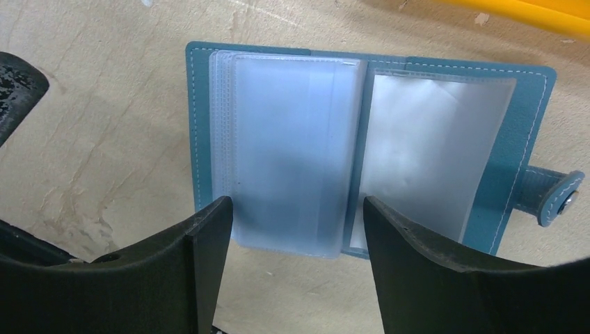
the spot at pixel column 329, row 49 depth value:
14 centimetres
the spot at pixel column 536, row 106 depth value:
12 centimetres
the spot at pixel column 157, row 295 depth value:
7 centimetres
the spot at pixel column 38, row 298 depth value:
4 centimetres
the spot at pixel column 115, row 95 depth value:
16 centimetres
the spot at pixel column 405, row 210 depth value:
14 centimetres
